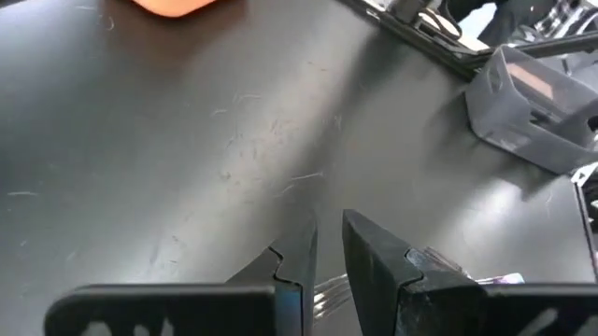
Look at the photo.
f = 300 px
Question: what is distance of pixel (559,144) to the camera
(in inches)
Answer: 16.4 inches.

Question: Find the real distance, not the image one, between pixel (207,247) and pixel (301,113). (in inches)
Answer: 7.2 inches.

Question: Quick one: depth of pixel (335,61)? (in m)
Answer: 0.426 metres.

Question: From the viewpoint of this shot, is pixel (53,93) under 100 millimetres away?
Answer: No.

